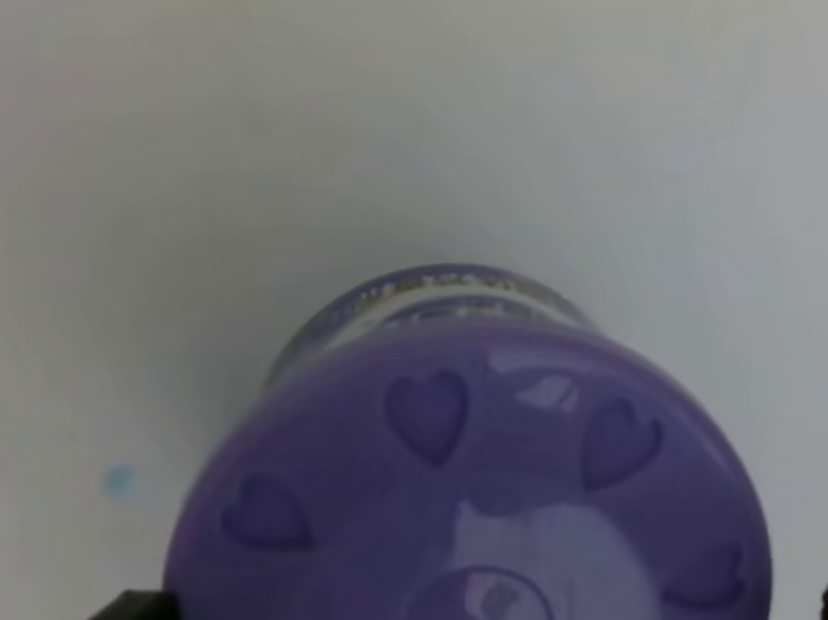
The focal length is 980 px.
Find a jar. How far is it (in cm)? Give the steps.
Location: (474, 557)
Edge pixels: (179, 521), (762, 521)
Apparent size = 762 - 179 = 583 px
True size ≈ 6.5 cm
Depth = focal length * true size / apparent size = 980 * 6.5 / 583 = 10.9 cm
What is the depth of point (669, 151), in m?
0.151
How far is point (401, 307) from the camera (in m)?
0.126
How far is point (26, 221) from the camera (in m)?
0.145
